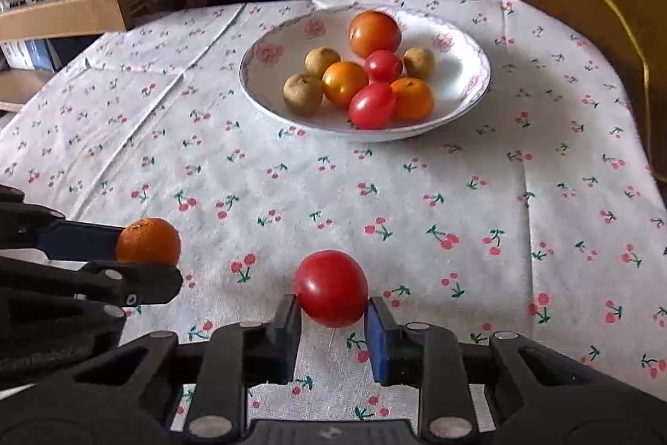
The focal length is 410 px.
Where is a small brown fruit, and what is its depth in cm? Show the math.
Pixel: (304, 91)
Edges: (283, 94), (322, 94)
Size in pixels = 322 - 283 = 39 px
True size ~ 2.7 cm
Distance = focal length * true size / size in pixels = 410 * 2.7 / 39 = 28.4 cm
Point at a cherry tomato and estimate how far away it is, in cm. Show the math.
Pixel: (331, 289)
Edges: (314, 253), (349, 324)
Size in pixels = sqrt((349 - 314)**2 + (324 - 253)**2) = 79 px
True size ~ 2.9 cm
Distance = focal length * true size / size in pixels = 410 * 2.9 / 79 = 15.1 cm
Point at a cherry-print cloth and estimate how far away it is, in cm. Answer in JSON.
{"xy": [526, 217], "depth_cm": 22.4}
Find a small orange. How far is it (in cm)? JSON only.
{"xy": [148, 240], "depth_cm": 17.5}
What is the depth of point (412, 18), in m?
0.33
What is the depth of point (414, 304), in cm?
19.7
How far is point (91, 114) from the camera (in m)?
0.32
